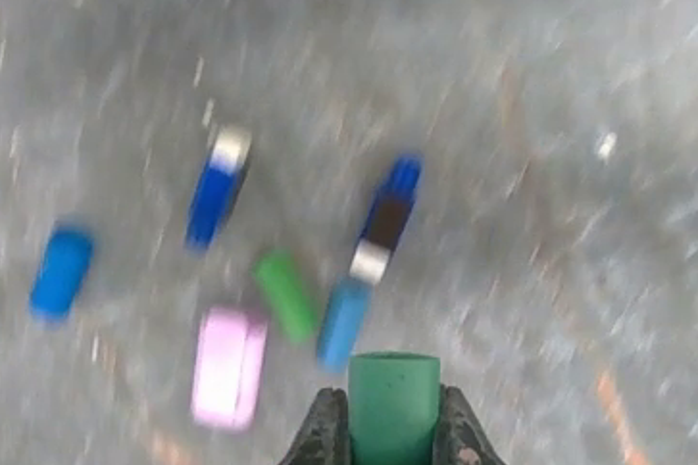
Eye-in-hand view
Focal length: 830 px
Question: Edge to edge, how wide is the lilac cap at column 233, row 333?
Answer: 0.9 in.

